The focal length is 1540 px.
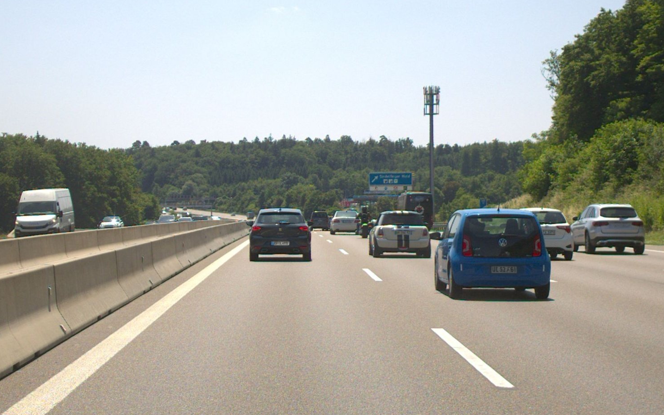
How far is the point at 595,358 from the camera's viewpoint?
15380 mm

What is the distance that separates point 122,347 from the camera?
16197 millimetres

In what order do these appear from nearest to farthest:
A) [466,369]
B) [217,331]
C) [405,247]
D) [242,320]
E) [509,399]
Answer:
1. [509,399]
2. [466,369]
3. [217,331]
4. [242,320]
5. [405,247]

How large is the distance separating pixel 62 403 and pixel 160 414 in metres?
0.99

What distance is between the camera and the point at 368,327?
62.8ft

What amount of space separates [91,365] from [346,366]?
241cm

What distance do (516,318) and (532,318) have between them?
1.06ft

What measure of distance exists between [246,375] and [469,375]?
6.53 feet

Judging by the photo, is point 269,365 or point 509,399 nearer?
point 509,399

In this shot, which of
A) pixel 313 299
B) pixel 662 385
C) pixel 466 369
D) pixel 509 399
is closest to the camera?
pixel 509 399

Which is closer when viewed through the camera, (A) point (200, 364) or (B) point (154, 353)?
(A) point (200, 364)

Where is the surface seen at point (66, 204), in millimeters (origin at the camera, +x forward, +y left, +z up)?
(74247, 12878, 123)

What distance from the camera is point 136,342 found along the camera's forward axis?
16.9 metres

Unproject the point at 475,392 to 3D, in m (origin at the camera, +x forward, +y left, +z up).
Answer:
(12.51, -1.17, -1.49)

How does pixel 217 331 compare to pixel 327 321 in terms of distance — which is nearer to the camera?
pixel 217 331

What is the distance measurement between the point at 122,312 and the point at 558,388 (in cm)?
926

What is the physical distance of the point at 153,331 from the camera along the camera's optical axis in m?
18.3

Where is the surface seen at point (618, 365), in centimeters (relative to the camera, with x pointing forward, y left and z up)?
(1471, -273, -150)

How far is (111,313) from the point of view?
1969 centimetres

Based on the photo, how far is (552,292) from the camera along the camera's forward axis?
933 inches

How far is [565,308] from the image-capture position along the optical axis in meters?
22.6

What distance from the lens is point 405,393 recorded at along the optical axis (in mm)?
12496

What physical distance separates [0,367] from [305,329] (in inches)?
253
